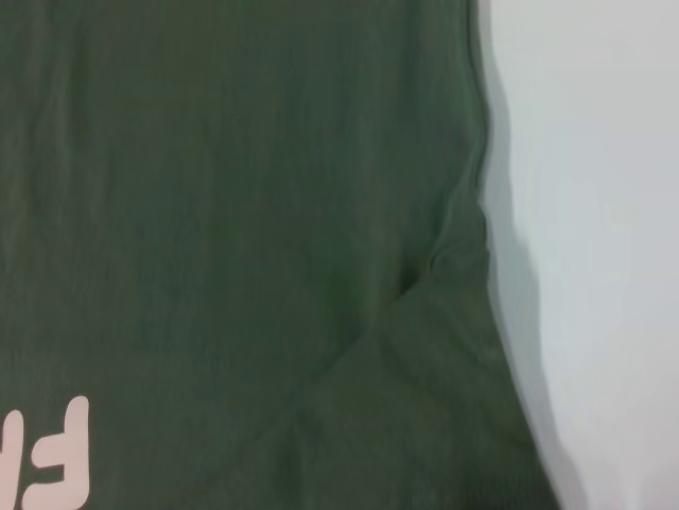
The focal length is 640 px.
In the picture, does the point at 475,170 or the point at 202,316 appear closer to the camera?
the point at 475,170

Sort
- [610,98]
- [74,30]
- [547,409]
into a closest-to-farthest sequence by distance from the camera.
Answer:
[547,409], [610,98], [74,30]

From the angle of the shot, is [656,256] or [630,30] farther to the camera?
[630,30]

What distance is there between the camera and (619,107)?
0.23 m

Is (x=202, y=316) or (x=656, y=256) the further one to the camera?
(x=202, y=316)

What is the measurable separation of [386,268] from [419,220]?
0.02m

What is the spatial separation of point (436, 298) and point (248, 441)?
9.0 centimetres

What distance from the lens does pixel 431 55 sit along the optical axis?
26.8 cm

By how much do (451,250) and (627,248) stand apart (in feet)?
0.19

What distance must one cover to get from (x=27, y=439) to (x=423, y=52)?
0.24 metres

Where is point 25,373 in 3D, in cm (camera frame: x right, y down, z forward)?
(-14.6, 5.3, 29.6)

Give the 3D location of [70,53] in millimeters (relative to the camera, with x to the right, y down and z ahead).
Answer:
(-151, -112, 357)

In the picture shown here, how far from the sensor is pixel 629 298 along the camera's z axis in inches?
8.37

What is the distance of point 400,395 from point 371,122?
115 mm

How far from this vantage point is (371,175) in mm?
260

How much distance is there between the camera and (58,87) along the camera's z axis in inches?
13.83

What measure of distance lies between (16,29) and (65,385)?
0.23m

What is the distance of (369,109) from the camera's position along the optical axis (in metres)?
0.27

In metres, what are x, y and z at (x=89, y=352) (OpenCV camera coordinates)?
(-0.113, 0.042, 0.286)

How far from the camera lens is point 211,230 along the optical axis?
0.28 metres

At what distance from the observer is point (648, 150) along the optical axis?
226 millimetres

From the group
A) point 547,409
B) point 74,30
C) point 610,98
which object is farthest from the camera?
point 74,30

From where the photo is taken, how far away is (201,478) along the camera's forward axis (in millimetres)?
247
